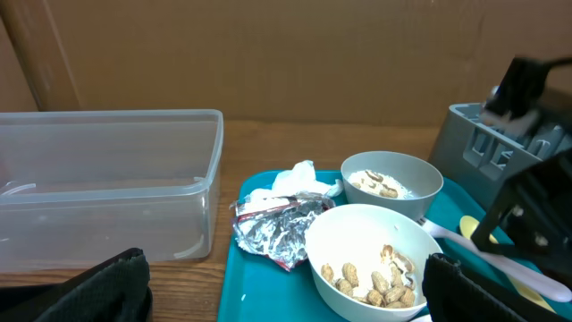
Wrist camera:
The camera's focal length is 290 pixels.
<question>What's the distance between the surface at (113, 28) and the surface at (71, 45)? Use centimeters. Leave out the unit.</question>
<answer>9.9</answer>
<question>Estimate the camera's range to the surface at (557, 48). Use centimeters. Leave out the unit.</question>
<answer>54.2</answer>
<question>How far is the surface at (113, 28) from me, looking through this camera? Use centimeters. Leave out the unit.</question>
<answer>53.5</answer>
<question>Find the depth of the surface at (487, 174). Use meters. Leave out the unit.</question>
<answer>0.358</answer>
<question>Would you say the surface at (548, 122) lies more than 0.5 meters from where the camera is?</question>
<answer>no</answer>
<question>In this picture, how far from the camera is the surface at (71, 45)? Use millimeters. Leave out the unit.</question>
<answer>554</answer>
